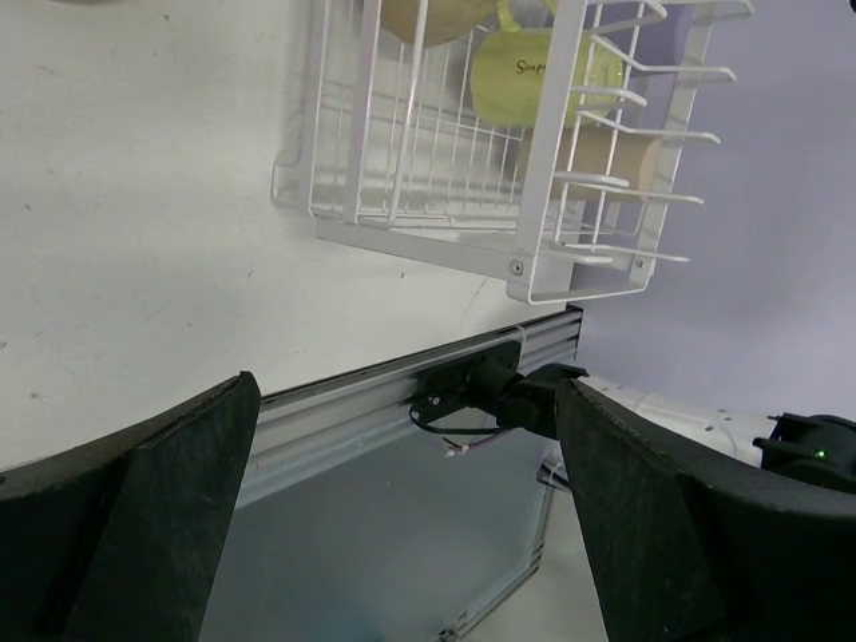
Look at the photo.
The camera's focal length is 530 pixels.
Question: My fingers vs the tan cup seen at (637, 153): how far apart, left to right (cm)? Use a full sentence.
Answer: Compared with the fingertips, the tan cup seen at (637, 153) sits off to the side by 19.8 centimetres to the right.

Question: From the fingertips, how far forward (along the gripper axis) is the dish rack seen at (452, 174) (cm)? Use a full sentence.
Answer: The forward offset of the dish rack from the gripper's fingertips along the tool axis is 39.5 centimetres.

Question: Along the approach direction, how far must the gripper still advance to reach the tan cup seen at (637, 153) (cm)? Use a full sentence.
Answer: The forward distance from the fingertips along the tool axis to the tan cup seen at (637, 153) is 35.3 centimetres.

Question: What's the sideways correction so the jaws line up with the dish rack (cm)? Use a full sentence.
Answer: Compared with the fingertips, the dish rack sits off to the side by 2.9 centimetres to the right.

